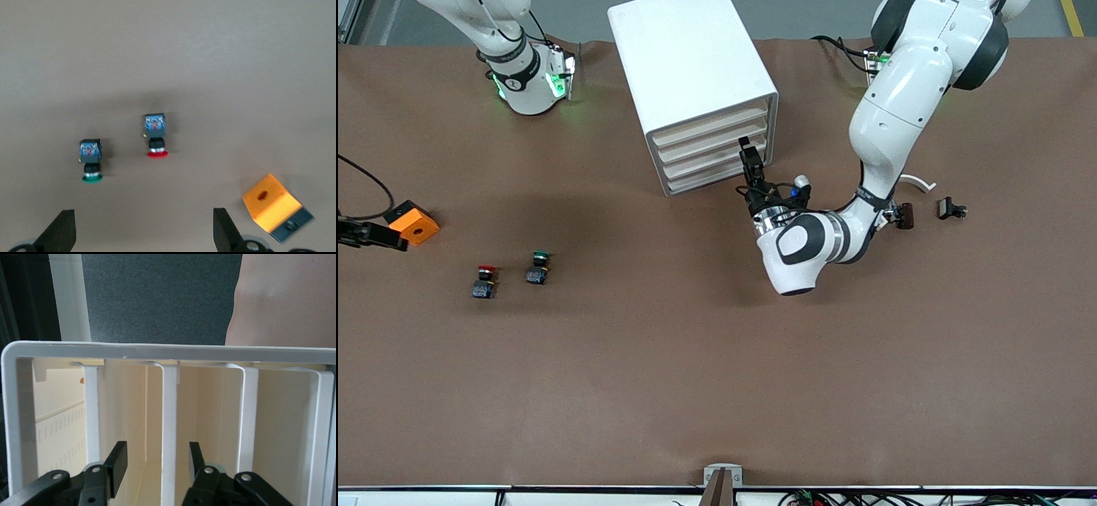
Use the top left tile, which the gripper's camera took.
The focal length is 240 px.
Estimate how far from the lens the orange cube at (271, 202) is. In mm, please.

386

From this vantage point, how far off is the red button at (155, 136) (mm)?

408

How far off is the green button at (89, 160) from whoever took this picture (mm)?

424

Does the gap between the lens and the spot at pixel (239, 158) exceed 200 millimetres?

Yes

How far does the camera sit from the spot at pixel (300, 97) (mm)?

408

Depth reading at the spot at pixel (132, 109) (mm)?

427

From this vantage point, how far off is the spot at pixel (9, 65) (mm)?

417

How far does the spot at pixel (300, 97) sit from the green button at (89, 160) (mm)?

386

